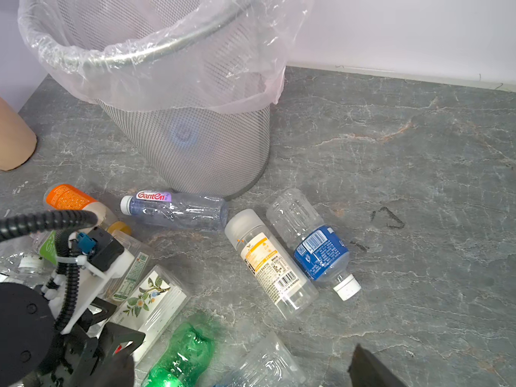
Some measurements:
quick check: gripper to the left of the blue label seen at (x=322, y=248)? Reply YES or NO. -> YES
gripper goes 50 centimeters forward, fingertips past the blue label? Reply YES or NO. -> YES
